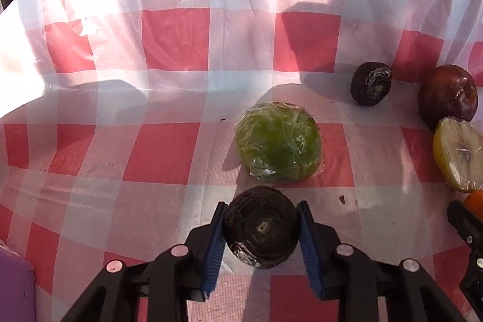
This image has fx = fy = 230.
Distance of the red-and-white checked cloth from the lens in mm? 129 millimetres
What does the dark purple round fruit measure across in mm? 39 millimetres
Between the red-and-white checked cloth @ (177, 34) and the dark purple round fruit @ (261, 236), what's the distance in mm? 135 millimetres
